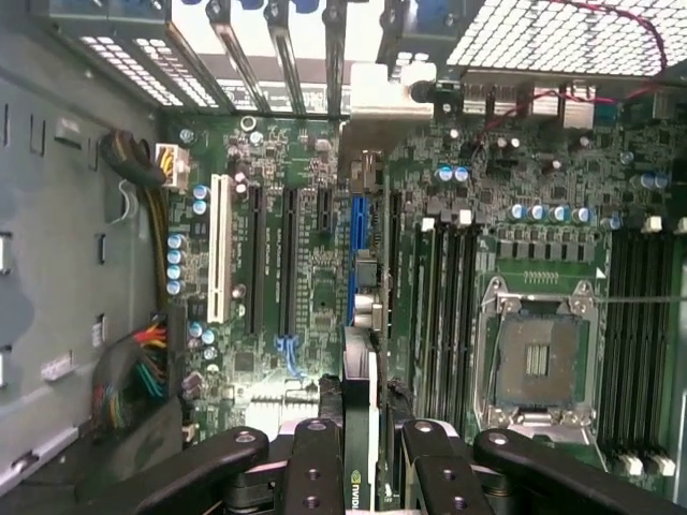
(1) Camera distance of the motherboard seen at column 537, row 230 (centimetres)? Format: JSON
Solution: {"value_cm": 26}
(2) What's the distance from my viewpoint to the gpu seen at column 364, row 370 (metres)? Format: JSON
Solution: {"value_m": 0.13}
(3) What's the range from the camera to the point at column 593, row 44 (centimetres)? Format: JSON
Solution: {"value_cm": 19}
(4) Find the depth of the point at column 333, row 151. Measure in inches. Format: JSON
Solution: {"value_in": 10}
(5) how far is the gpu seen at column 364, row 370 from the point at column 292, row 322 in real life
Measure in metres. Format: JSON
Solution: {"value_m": 0.13}
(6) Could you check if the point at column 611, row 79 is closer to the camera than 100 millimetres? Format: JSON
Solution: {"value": false}
